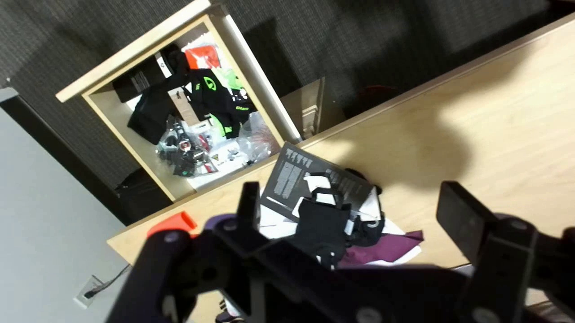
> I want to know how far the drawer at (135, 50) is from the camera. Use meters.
0.592
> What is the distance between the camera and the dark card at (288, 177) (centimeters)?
55.3
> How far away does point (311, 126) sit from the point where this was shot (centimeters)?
83.1
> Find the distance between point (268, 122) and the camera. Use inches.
25.9
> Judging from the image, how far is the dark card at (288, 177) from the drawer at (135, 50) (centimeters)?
35.9
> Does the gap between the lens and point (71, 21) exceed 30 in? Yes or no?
yes
